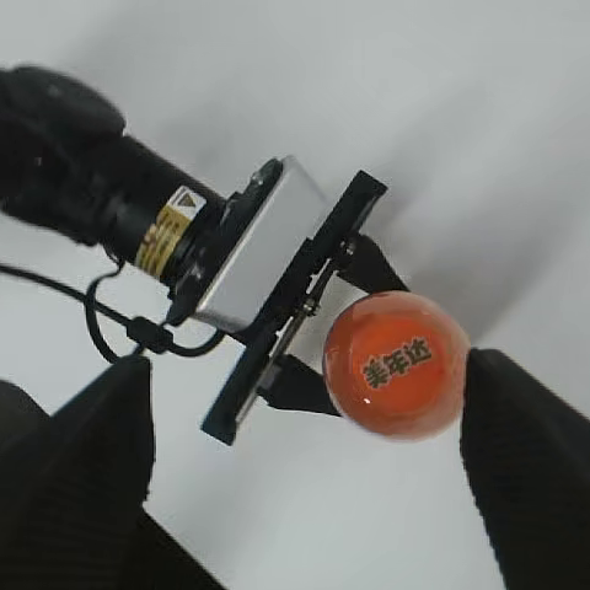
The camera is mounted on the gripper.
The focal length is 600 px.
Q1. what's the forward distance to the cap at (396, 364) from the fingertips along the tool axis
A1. 53 millimeters

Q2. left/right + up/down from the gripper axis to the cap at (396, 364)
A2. right: 27 millimeters; down: 27 millimeters

